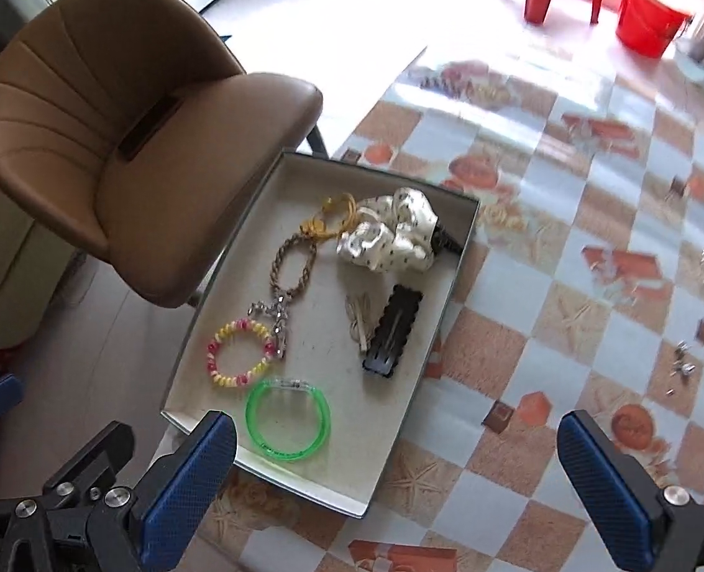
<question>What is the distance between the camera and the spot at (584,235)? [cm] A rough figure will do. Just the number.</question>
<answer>33</answer>
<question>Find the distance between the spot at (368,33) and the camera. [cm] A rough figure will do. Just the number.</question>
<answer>132</answer>
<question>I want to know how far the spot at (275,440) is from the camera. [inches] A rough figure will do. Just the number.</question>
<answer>13</answer>
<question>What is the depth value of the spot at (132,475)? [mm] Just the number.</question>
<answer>916</answer>
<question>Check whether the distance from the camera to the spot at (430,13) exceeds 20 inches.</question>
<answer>Yes.</answer>
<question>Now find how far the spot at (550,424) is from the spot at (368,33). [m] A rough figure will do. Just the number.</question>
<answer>1.56</answer>
